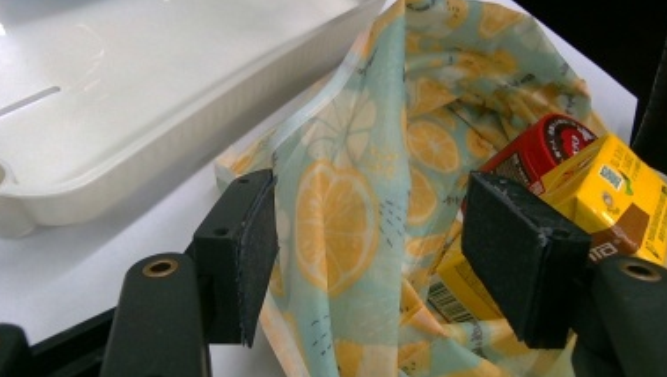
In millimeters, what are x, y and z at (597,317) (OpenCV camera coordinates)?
(45, 22, 65)

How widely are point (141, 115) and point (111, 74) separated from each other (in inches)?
1.23

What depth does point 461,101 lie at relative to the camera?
311 mm

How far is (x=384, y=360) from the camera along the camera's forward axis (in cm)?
12.0

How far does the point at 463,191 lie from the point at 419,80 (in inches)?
3.31

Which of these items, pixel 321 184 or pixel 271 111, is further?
pixel 271 111

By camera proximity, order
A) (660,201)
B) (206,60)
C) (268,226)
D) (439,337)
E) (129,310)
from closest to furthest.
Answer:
(129,310) → (268,226) → (439,337) → (660,201) → (206,60)

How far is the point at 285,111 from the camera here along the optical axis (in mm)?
251

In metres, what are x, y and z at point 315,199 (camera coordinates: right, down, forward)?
(-0.006, 0.004, 0.139)

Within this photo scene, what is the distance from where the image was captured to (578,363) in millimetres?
68

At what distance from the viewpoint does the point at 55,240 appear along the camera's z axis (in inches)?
6.42

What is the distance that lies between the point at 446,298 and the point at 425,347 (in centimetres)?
7.2

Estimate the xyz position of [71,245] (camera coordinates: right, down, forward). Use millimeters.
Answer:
(-114, 25, 164)

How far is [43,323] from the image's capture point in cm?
14.7

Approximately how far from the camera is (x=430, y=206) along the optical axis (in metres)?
0.257

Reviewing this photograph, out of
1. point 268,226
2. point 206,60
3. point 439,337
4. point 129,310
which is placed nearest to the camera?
point 129,310

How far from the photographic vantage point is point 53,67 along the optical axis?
0.660 feet

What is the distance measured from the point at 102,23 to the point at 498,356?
0.283 m

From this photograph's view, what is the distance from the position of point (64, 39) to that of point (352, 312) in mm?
218

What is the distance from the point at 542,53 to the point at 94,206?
26.7cm

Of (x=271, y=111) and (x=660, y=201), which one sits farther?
(x=271, y=111)

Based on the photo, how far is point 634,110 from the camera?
46.1 centimetres

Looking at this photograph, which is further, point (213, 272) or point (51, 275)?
point (51, 275)
